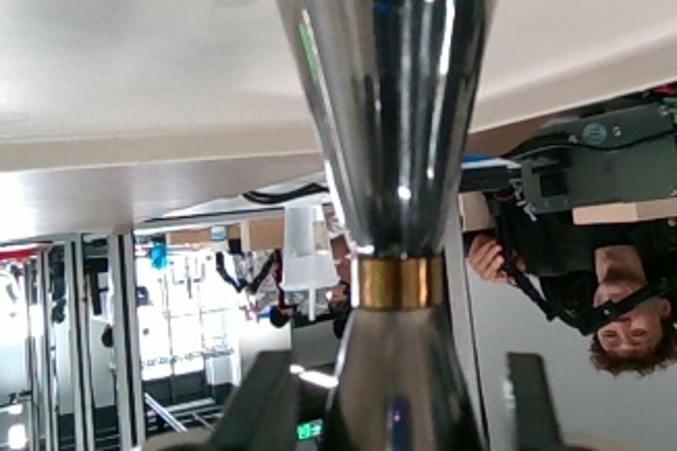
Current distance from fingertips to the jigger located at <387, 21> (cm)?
~8.7 centimeters
